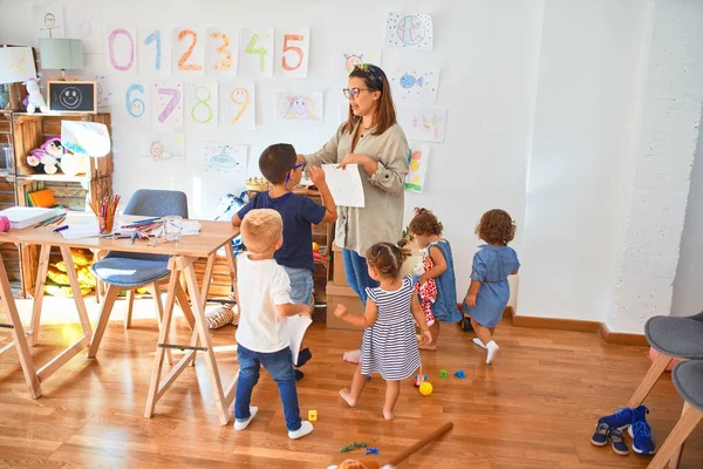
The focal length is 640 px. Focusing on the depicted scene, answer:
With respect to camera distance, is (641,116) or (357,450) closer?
(357,450)

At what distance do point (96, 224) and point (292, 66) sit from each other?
164 centimetres

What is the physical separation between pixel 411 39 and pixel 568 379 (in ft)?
6.99

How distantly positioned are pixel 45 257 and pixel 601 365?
2.90 metres

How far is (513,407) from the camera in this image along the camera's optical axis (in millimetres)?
2926

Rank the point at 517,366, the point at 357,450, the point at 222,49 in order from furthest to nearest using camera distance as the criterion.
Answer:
1. the point at 222,49
2. the point at 517,366
3. the point at 357,450

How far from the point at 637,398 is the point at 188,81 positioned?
316cm

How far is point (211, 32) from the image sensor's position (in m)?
4.05

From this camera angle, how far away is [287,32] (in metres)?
3.97

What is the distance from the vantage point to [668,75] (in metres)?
3.39

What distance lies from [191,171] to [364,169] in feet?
6.19

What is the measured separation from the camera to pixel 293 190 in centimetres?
384

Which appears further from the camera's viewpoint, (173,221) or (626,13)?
(626,13)

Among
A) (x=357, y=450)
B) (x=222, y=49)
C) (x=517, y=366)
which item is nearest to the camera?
(x=357, y=450)

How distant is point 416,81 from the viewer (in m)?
3.91

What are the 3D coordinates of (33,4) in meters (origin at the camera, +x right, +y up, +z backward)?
(-2.06, 1.49, -4.16)

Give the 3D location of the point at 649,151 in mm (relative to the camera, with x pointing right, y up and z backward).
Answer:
(1609, 446, -3467)

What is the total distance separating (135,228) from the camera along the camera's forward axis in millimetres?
2873

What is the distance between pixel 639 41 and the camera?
3516mm

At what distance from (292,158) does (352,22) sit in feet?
5.30

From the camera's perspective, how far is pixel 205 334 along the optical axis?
2689mm

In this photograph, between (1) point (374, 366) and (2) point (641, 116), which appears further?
(2) point (641, 116)

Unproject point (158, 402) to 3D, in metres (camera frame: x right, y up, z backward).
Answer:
(-0.86, -0.75, -2.87)
